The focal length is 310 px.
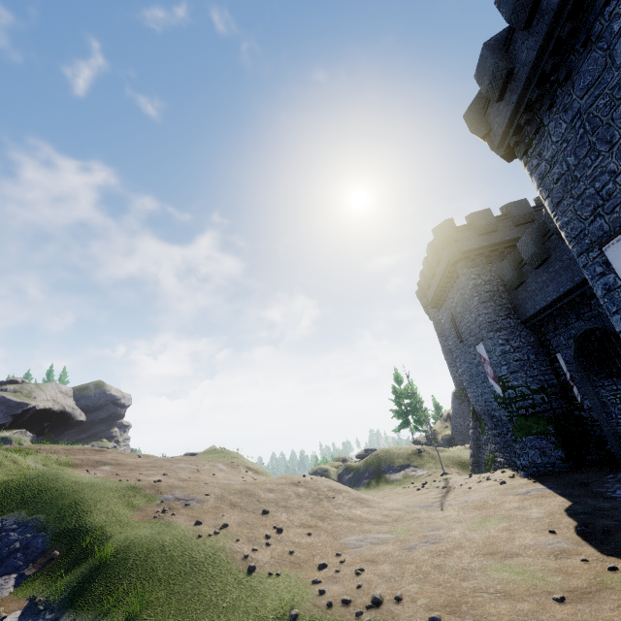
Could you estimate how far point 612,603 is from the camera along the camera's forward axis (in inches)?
244

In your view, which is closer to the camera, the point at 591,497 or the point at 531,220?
the point at 591,497

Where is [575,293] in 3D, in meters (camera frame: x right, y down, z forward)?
(13.00, -0.83, 15.21)

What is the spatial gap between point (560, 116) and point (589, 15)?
104 inches

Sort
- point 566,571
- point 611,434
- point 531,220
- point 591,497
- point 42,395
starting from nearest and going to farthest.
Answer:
point 566,571, point 591,497, point 611,434, point 531,220, point 42,395

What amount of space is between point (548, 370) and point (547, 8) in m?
18.1

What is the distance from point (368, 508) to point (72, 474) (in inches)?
683

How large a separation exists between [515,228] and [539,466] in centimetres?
1561

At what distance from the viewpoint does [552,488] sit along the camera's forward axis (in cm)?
1397

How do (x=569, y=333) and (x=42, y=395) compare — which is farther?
(x=42, y=395)

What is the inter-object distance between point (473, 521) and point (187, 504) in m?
12.9

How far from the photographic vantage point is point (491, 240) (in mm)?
22516

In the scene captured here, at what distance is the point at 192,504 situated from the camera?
15477mm

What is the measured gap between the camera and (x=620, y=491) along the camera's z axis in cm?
1223

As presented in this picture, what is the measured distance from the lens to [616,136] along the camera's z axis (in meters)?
8.89

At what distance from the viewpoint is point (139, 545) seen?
11.5 m

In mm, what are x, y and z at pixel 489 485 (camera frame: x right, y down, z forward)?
(9982, 9765, 17312)

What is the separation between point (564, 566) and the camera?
7824 millimetres

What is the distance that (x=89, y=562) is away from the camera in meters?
11.2

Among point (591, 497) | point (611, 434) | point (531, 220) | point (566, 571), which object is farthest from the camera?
point (531, 220)

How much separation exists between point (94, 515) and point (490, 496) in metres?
18.2

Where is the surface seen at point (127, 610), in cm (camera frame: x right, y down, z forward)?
(-531, 872, 902)

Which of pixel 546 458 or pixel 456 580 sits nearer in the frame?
pixel 456 580
